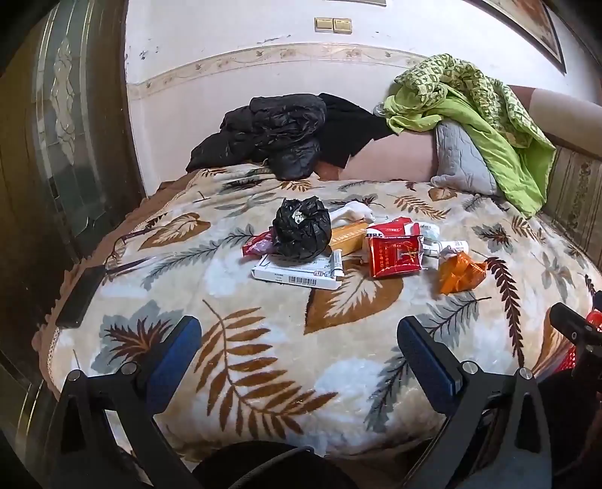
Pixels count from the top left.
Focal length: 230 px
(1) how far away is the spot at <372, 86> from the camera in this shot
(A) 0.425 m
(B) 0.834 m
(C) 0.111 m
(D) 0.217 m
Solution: B
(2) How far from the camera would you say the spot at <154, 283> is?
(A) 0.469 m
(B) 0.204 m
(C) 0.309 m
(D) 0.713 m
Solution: C
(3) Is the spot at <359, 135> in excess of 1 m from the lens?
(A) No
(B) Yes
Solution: A
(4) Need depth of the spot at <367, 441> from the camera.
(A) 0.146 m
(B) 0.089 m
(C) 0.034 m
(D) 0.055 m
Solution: A
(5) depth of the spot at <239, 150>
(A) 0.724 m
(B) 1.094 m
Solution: A
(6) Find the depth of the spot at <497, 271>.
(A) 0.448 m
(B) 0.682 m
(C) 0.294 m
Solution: C
